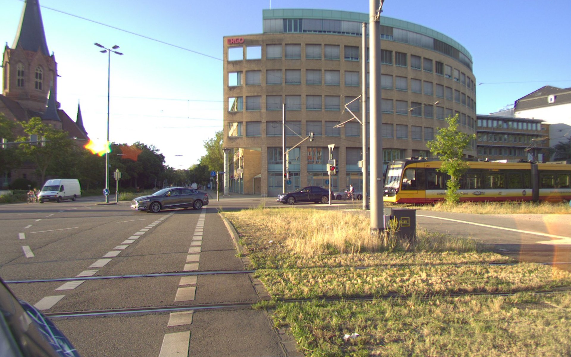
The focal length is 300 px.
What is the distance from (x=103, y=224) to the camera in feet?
39.2

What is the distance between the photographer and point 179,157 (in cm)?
6538

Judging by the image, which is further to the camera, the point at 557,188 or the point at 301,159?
the point at 301,159

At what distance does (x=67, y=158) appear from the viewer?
58.2 m

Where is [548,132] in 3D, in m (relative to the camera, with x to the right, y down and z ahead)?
(65.26, -10.70, 72.36)

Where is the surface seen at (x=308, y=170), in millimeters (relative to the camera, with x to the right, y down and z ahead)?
(3871, -1022, 41684)

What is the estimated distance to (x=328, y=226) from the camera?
9.38m

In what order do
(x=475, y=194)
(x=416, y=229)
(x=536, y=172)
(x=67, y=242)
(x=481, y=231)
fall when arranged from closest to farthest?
(x=416, y=229) → (x=67, y=242) → (x=481, y=231) → (x=475, y=194) → (x=536, y=172)

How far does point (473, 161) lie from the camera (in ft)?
73.2

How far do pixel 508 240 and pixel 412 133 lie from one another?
133 feet

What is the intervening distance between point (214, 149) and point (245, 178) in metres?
7.38

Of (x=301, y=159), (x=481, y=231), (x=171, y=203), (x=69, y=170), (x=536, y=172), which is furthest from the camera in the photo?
(x=69, y=170)

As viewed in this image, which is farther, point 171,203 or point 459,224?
point 171,203

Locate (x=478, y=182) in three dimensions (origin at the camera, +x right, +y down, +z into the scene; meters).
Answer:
(16.89, 0.40, 25.39)

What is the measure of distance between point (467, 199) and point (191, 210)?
65.7 feet

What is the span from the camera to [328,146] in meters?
41.2

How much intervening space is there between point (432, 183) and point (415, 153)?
26.1 meters

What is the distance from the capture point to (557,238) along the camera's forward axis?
7.84 m

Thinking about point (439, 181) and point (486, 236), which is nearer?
point (486, 236)

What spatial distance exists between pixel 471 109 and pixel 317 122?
3572 centimetres

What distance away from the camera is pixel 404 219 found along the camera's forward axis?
6.87m

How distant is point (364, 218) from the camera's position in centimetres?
1093

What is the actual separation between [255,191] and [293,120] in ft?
53.6
